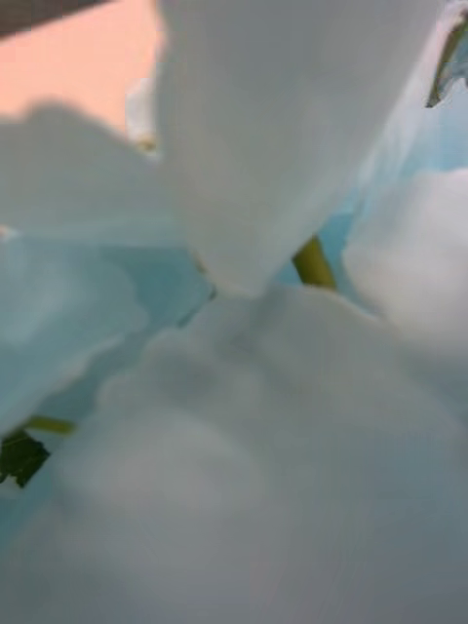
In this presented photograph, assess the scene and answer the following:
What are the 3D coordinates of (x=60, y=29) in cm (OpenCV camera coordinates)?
(-14.9, -24.7, 33.0)

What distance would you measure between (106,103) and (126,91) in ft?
0.075

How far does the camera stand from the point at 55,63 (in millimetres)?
315

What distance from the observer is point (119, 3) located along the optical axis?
1.172 feet

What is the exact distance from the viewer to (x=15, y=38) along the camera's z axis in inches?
12.44

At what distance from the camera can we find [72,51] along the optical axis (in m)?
0.324

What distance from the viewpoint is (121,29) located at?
1.132 ft

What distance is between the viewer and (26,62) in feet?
1.015

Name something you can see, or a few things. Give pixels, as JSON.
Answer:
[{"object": "petals", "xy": [253, 439]}]

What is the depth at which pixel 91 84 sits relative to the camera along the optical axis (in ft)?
1.033

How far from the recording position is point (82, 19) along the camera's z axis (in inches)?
13.36

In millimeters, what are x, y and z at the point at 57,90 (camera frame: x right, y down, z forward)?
(-141, -180, 306)
